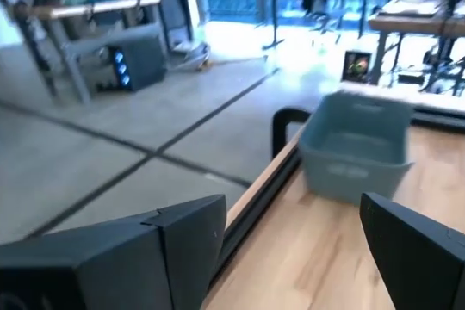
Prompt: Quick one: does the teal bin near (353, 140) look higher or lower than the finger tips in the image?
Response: The teal bin near (353, 140) is higher in the image.

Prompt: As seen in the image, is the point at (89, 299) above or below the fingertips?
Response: The point at (89, 299) appears below the fingertips in the image.

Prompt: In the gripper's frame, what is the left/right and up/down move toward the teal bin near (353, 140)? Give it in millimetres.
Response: Shift 141 millimetres right and 84 millimetres down.

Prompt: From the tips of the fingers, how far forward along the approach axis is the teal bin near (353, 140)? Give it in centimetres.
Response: 38.0 centimetres.

